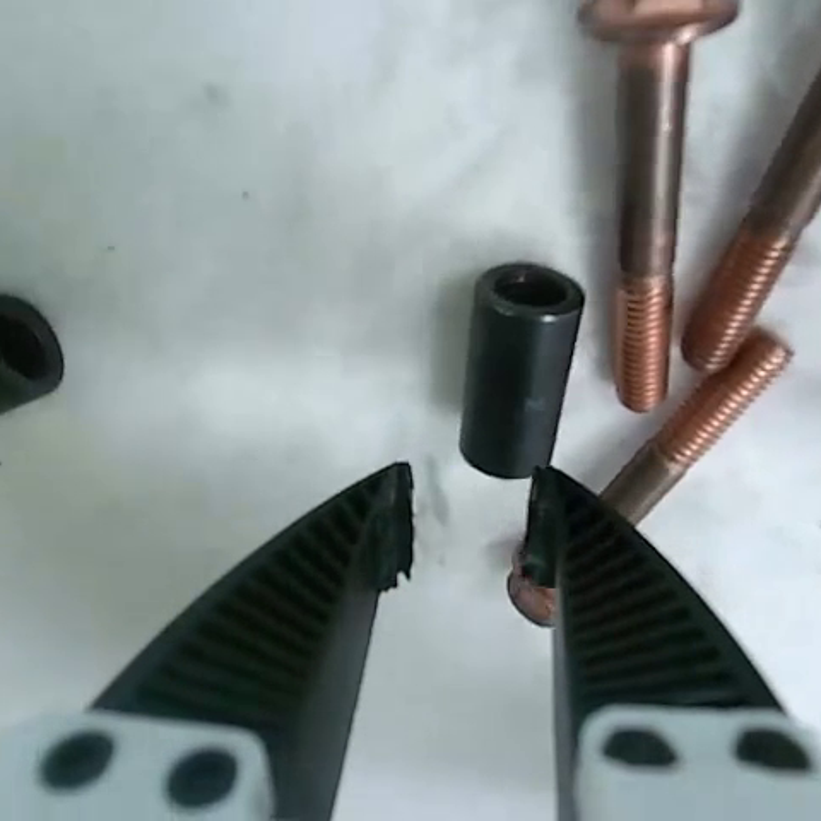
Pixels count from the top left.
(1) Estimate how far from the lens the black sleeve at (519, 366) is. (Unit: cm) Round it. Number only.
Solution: 13
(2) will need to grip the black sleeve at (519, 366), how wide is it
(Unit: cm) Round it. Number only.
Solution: 2
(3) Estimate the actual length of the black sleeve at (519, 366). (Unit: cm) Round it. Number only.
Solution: 4
